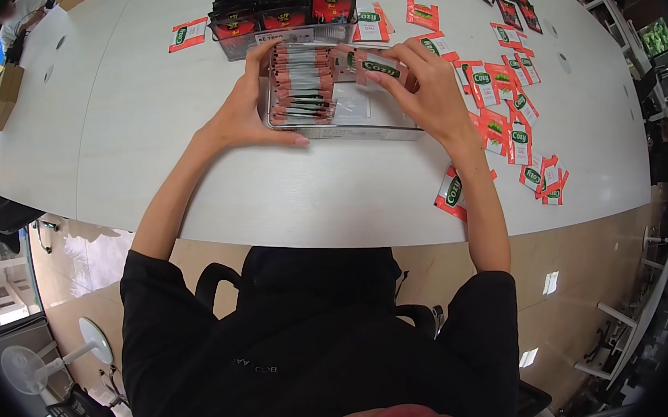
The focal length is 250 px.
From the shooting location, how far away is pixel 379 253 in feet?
1.976

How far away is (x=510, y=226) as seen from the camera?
0.363 meters

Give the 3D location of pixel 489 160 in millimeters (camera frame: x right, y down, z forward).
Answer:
(266, -74, 355)

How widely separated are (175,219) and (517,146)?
0.576 m

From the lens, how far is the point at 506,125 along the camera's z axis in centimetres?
35.0

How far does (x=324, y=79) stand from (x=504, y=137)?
12.98 inches

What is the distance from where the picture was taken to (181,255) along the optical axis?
39.69 inches

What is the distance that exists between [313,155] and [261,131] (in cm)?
8.6

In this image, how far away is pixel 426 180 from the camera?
1.143 ft

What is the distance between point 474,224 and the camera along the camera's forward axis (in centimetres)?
31.2

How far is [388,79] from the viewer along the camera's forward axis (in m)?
0.259

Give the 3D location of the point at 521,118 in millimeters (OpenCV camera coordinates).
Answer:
(363, -158, 349)

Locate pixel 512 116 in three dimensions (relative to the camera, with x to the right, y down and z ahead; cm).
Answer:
(34.0, -16.1, 35.1)

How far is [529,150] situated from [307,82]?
0.417m

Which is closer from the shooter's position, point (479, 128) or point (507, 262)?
point (507, 262)

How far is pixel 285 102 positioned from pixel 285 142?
49 mm

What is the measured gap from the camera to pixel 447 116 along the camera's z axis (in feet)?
0.786

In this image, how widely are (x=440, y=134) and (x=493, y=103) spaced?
213mm

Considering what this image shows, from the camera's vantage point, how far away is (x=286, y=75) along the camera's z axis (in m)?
0.253
